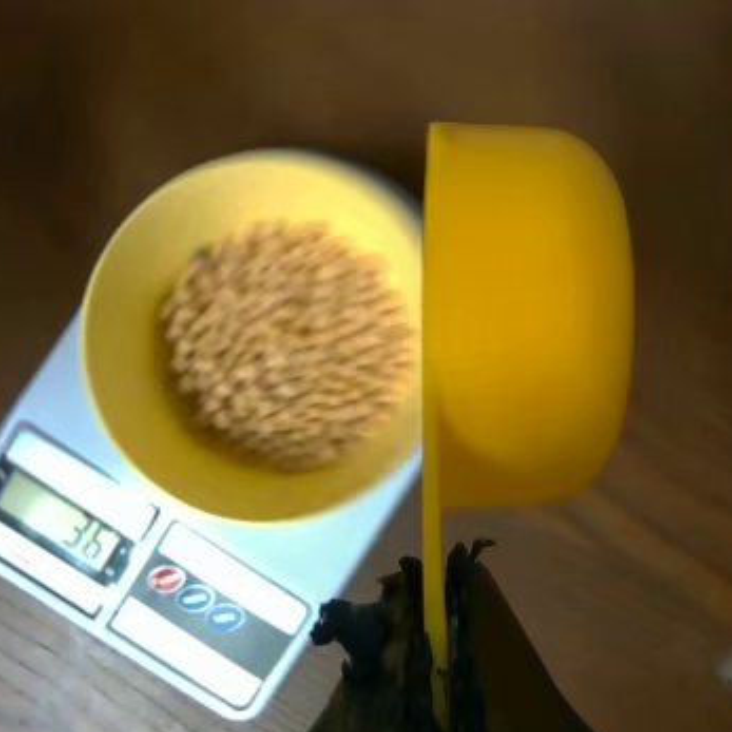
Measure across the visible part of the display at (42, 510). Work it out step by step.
True size ~ 5.1 cm
Opposite edges: (4, 485), (110, 554)
Size in pixels = sqrt((110 - 4)**2 + (554 - 485)**2) = 126 px
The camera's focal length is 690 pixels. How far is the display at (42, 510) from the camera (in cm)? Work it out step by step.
Distance = focal length * true size / size in pixels = 690 * 5.1 / 126 = 27.9 cm
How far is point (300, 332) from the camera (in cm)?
25.5
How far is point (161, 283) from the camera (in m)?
0.246
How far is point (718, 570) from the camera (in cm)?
31.1
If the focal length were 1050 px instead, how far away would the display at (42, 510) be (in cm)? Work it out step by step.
Distance = focal length * true size / size in pixels = 1050 * 5.1 / 126 = 42.5 cm
